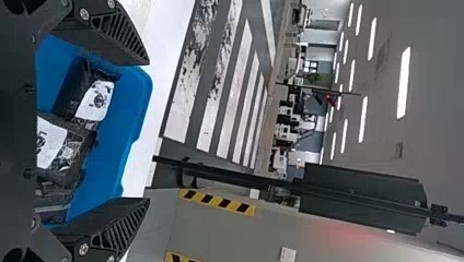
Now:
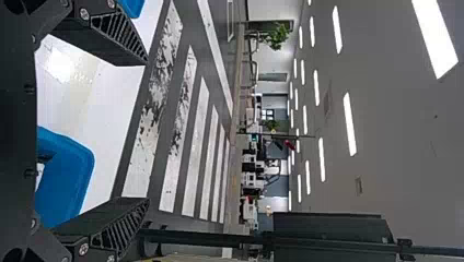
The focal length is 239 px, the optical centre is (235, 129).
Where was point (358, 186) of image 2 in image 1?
[398, 151]
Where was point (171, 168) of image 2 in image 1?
[209, 112]
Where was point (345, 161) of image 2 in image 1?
[389, 123]
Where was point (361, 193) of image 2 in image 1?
[400, 159]
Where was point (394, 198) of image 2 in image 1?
[437, 167]
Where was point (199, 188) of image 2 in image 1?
[234, 133]
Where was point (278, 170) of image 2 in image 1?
[313, 126]
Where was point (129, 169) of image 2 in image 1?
[172, 107]
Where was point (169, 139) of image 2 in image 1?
[209, 82]
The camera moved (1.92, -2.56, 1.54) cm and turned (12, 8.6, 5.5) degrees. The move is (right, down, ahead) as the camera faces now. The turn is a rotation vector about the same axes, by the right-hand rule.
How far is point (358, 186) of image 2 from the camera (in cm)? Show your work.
Same point in image 1: (398, 151)
Lens distortion: small
Corrected for the turn = (398, 151) rotated by (-12, -8.6, -5.5) degrees = (358, 185)
Disparity in y = 185 - 186 = -1 px, too small to triangulate
Estimated depth ~ 414.4 cm
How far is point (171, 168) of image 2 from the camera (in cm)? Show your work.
Same point in image 1: (209, 112)
Lens distortion: small
Corrected for the turn = (209, 112) rotated by (-12, -8.6, -5.5) degrees = (172, 167)
Disparity in x = 172 - 171 = 1 px, too small to triangulate
Estimated depth ~ 279.9 cm
